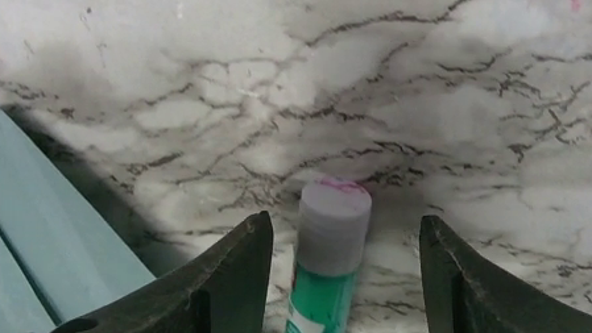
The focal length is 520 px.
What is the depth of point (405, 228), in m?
0.157
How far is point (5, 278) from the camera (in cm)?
19.5
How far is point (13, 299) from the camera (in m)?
0.200
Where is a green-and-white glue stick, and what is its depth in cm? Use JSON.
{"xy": [335, 209], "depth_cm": 14.0}
